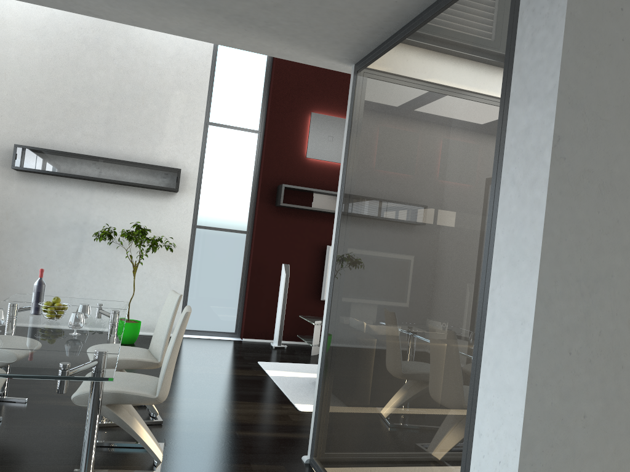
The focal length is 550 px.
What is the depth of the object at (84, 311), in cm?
373.0
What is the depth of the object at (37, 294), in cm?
387.8
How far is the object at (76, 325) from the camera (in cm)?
335.0
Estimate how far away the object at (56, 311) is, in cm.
373.2
